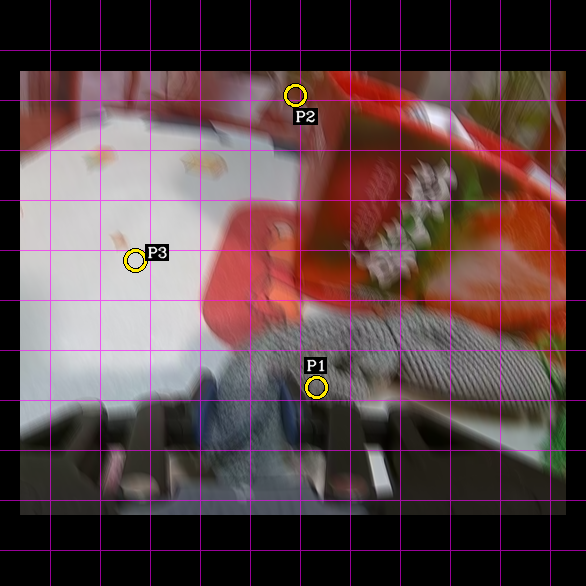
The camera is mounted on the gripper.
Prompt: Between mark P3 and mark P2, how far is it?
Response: 482 millimeters

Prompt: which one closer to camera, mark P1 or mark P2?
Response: mark P1

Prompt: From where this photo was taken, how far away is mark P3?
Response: 224 millimeters

